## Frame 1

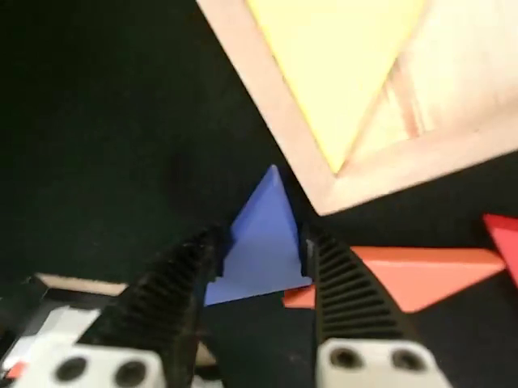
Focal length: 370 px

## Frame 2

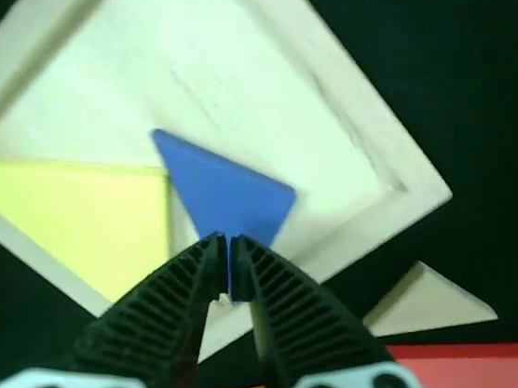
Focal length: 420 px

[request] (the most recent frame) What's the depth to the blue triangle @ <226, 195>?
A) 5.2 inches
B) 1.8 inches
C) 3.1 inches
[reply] A)
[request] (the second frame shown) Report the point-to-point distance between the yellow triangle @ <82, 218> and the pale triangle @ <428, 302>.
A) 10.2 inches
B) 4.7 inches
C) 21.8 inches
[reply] B)
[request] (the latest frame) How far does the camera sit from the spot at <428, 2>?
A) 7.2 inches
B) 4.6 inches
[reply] B)
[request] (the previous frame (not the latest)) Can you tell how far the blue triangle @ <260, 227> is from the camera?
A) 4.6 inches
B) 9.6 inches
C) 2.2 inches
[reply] A)
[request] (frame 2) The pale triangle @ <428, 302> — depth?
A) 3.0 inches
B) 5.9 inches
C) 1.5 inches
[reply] B)
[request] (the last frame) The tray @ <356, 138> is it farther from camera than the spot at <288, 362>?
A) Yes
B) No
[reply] A)
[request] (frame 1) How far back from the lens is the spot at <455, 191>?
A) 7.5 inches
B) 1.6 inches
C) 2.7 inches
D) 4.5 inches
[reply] D)
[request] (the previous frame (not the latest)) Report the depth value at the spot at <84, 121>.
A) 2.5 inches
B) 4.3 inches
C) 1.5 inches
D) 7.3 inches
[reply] B)
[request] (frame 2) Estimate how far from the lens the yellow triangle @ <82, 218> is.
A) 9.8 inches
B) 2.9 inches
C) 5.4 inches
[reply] C)
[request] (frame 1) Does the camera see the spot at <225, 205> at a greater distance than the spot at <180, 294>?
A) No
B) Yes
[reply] B)
